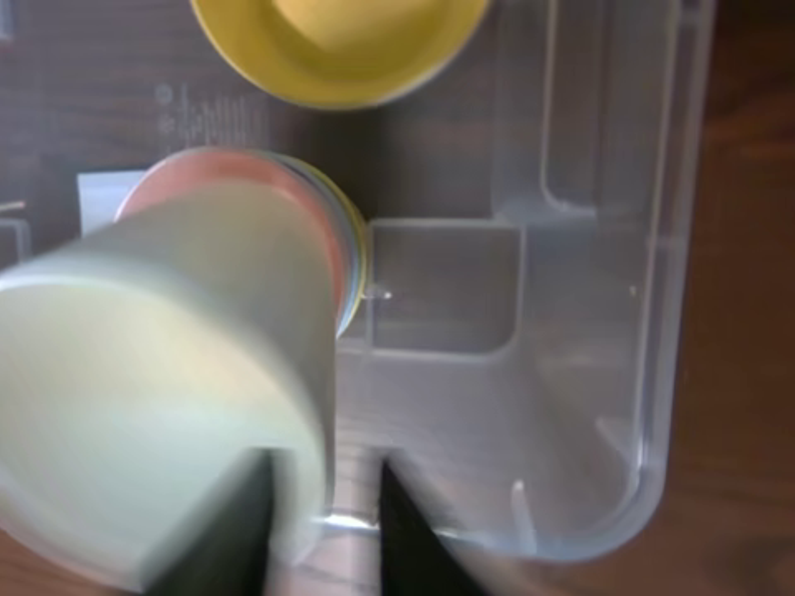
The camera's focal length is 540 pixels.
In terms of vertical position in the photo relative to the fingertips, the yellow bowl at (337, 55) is further up.
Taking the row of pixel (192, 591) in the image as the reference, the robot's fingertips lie above it.
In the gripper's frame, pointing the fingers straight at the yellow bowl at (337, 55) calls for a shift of 7 mm right and 69 mm up.
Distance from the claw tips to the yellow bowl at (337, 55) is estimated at 207 mm.
